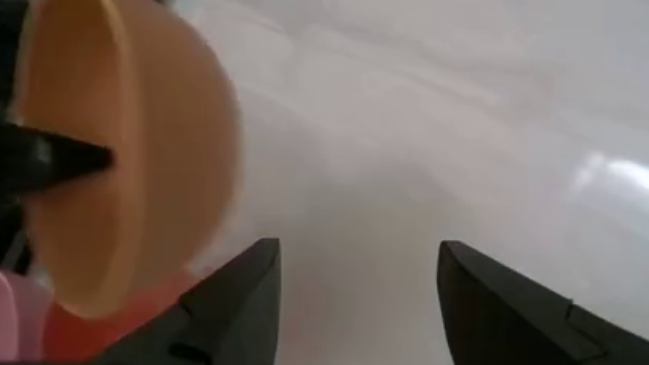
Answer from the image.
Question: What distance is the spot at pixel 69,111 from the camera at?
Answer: In this image, the depth of the spot at pixel 69,111 is roughly 28.1 centimetres.

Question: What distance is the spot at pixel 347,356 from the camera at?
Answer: In this image, the depth of the spot at pixel 347,356 is roughly 32.0 centimetres.

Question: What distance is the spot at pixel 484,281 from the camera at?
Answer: In this image, the depth of the spot at pixel 484,281 is roughly 8.2 centimetres.

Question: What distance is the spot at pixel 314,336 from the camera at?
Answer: In this image, the depth of the spot at pixel 314,336 is roughly 33.6 centimetres.

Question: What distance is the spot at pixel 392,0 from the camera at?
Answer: In this image, the depth of the spot at pixel 392,0 is roughly 35.4 centimetres.

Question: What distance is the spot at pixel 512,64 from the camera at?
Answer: In this image, the depth of the spot at pixel 512,64 is roughly 30.1 centimetres.

